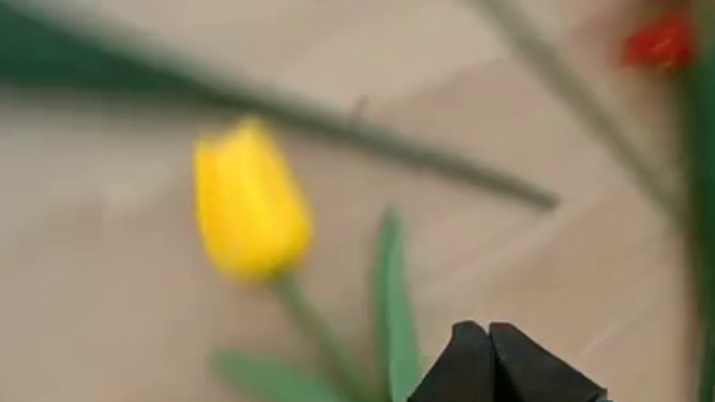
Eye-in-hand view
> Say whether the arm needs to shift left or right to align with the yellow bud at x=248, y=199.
left
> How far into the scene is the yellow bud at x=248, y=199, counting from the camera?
17 cm
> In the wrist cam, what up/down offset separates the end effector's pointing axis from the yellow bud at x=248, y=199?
up: 1 cm
